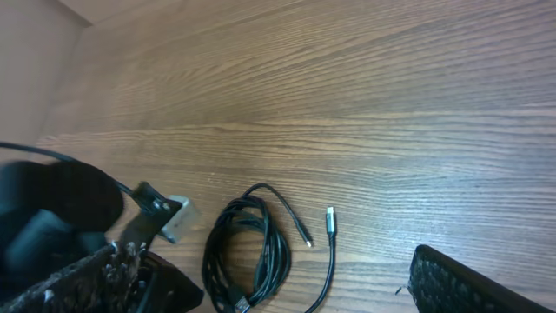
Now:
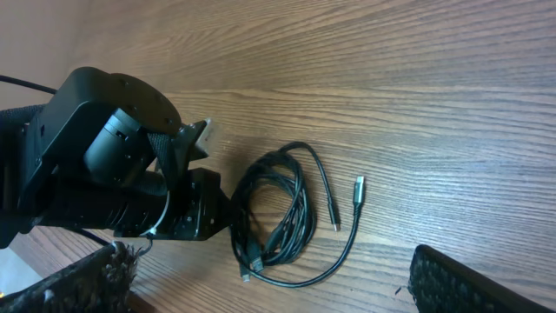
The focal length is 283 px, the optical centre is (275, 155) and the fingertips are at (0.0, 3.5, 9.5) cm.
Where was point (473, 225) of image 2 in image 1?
[442, 236]
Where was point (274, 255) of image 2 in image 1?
[256, 292]
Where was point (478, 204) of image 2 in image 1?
[444, 217]
